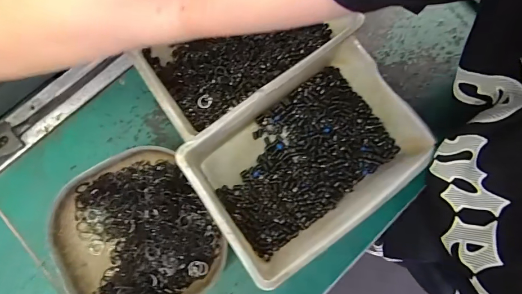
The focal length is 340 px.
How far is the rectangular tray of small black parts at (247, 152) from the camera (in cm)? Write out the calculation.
Endpoints: (217, 227), (404, 101)
Real size ≈ 21.1 cm
Size in the image = √((404 − 217)² + (227 − 101)²) = 225 px
Depth = focal length × real size ÷ size in the image = 340 × 21.1 ÷ 225 = 31.9 cm
